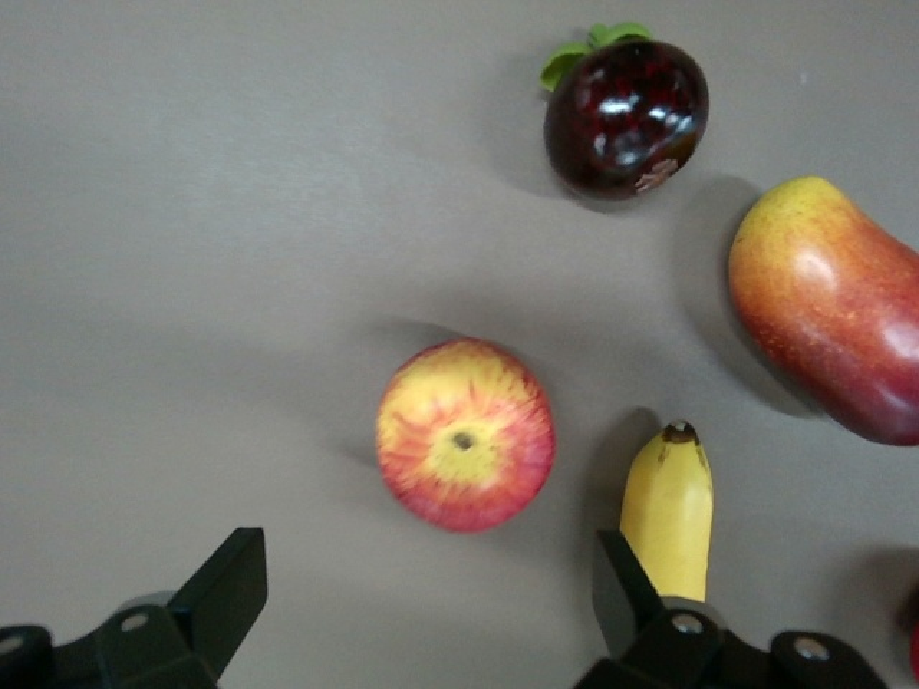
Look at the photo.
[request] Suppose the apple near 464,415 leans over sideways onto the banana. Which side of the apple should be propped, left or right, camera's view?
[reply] Right.
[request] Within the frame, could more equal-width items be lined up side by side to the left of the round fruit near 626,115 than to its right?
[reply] Yes.
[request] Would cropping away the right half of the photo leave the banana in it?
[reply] No.
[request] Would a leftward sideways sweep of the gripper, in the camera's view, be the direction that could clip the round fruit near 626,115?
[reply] No.
